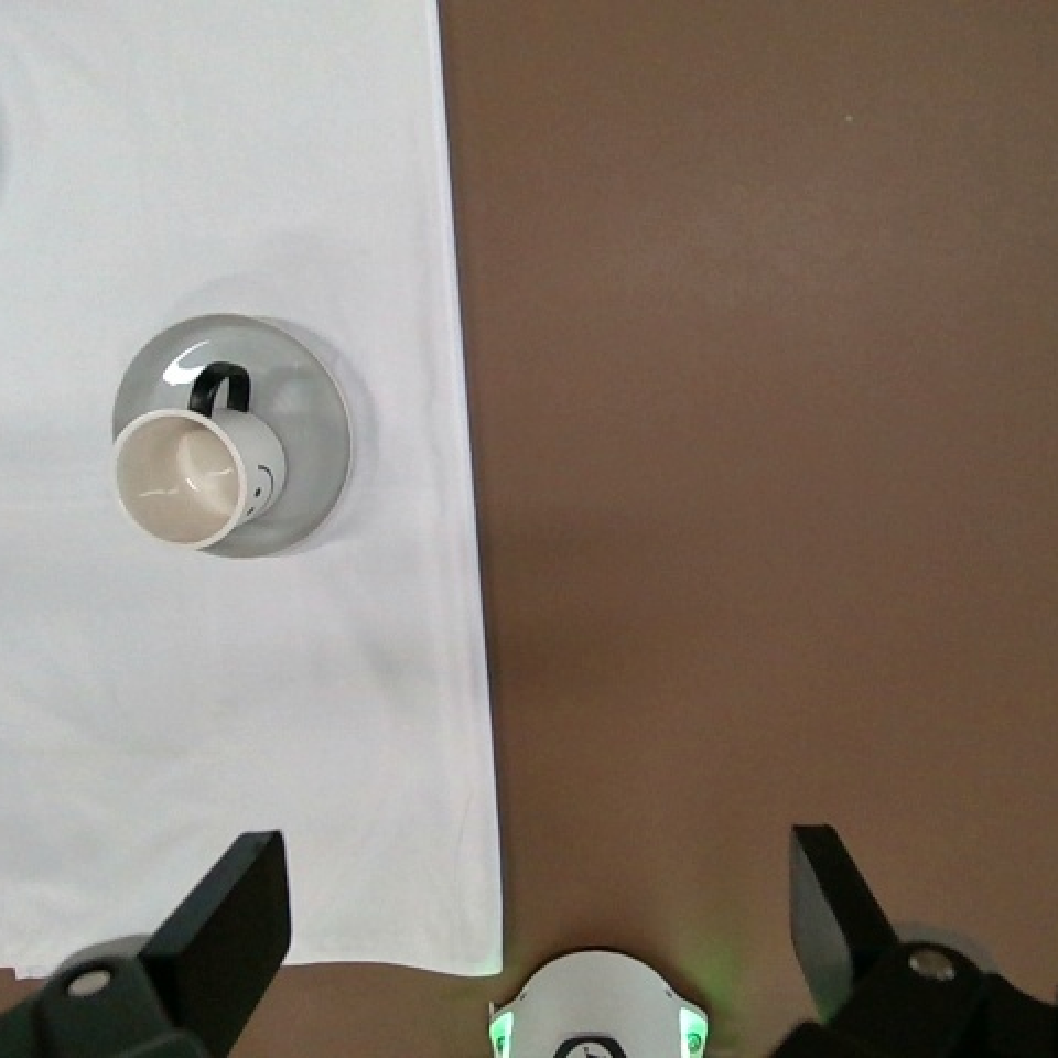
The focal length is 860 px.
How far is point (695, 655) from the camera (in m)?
0.67
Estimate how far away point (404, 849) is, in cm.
71.1
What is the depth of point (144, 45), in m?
0.61
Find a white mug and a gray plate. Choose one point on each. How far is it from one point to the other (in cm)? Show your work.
White mug: at (201, 468), depth ≈ 63.4 cm
Gray plate: at (298, 402), depth ≈ 64.3 cm
Gap across the image ≈ 8.6 cm
Depth gap = 64.3 − 63.4 = 0.9 cm
Total distance = √(gap across the image² + depth gap²) = √(8.6² + 0.9²) = 8.6 cm
